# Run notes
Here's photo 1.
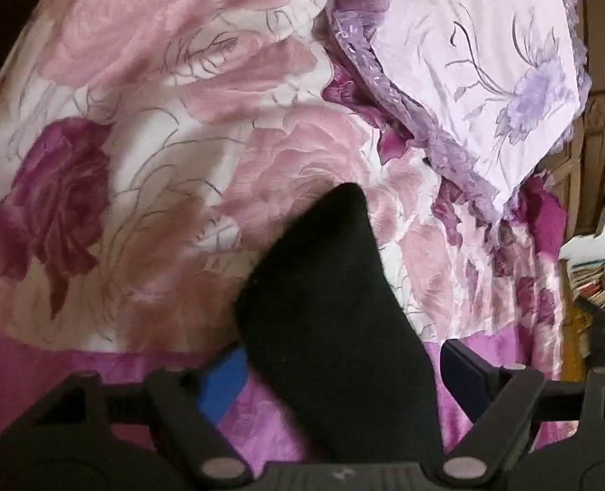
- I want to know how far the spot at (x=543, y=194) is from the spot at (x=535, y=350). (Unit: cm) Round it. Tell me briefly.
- Best guess: 44 centimetres.
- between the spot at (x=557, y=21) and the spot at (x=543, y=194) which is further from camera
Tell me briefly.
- Looks like the spot at (x=543, y=194).
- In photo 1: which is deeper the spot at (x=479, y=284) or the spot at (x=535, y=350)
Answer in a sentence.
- It's the spot at (x=535, y=350).
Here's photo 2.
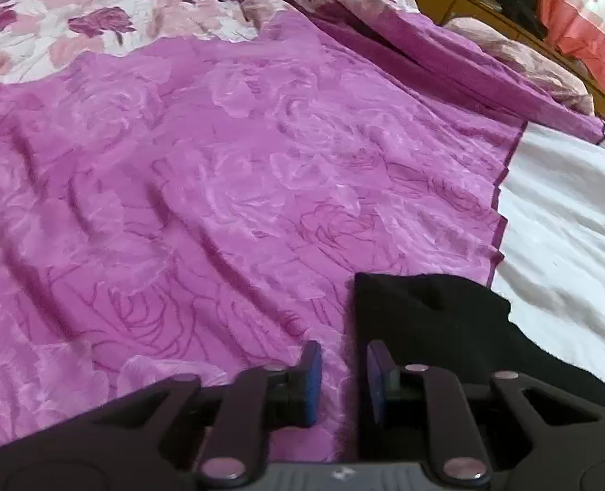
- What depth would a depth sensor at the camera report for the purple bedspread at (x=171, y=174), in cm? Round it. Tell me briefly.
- Close to 24 centimetres.
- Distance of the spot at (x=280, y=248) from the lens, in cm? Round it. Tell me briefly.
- Approximately 25 centimetres.
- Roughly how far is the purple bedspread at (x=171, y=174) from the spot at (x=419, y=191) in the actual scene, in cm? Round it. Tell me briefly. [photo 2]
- Estimated: 23 centimetres.
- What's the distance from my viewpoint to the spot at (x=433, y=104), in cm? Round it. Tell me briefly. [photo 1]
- Somewhere near 43 centimetres.
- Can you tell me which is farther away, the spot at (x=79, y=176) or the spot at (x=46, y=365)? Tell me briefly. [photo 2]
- the spot at (x=79, y=176)
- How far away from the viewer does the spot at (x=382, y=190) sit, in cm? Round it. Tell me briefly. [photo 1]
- 29 centimetres.
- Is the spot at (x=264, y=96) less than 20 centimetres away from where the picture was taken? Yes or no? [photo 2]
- no
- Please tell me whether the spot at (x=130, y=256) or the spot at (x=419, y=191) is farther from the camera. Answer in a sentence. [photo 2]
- The spot at (x=419, y=191) is the more distant one.
